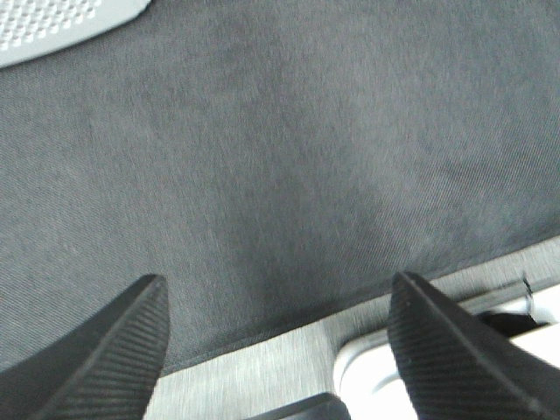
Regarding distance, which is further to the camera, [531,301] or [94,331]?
[531,301]

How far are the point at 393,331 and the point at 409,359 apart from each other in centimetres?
1.2

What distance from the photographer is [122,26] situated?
1.241ft

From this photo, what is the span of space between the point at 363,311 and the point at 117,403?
0.259 metres

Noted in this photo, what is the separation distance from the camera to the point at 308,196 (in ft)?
1.125

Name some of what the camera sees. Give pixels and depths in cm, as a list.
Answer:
- basket (61,21): 34.1 cm

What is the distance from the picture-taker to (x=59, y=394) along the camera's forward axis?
0.065 meters

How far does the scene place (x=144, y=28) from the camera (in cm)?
37.7

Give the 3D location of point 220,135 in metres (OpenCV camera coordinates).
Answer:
(-0.048, -0.046, 0.356)

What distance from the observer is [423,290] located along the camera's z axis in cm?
10.4

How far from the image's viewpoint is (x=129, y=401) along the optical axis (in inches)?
3.65

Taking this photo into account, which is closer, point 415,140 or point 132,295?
point 132,295

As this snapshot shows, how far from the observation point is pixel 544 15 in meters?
0.370

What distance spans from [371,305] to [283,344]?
7.1 centimetres

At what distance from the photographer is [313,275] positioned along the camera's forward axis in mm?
329

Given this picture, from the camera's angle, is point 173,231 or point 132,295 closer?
point 132,295

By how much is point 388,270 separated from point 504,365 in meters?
0.260

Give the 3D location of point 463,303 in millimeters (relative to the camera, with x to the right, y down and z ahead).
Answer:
(136, 83, 320)
